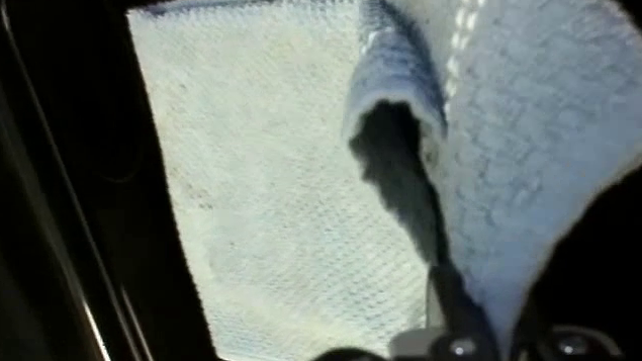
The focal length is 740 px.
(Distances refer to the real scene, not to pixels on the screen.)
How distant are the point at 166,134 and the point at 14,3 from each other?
274mm

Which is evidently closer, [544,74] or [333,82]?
[544,74]

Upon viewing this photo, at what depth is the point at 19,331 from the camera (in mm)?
581

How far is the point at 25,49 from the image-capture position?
62.7 cm

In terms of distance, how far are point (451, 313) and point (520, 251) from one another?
19 millimetres

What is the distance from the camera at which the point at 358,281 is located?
0.332 m

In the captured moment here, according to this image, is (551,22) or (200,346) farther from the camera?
(200,346)

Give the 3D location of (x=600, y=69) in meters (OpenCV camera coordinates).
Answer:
(0.054, -0.021, 0.144)

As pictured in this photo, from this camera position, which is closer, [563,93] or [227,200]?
[563,93]

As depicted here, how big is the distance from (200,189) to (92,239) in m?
0.238

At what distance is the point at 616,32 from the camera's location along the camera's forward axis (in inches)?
5.71

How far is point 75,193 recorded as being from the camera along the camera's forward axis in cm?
61.5

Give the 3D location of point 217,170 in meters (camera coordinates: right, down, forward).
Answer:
(-0.055, -0.005, 0.402)

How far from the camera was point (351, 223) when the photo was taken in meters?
0.331

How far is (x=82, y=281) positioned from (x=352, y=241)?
1.165ft

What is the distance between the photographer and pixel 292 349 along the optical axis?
0.387 meters

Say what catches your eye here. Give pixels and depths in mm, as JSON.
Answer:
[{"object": "towel", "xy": [281, 180], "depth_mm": 365}]

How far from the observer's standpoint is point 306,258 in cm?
36.0
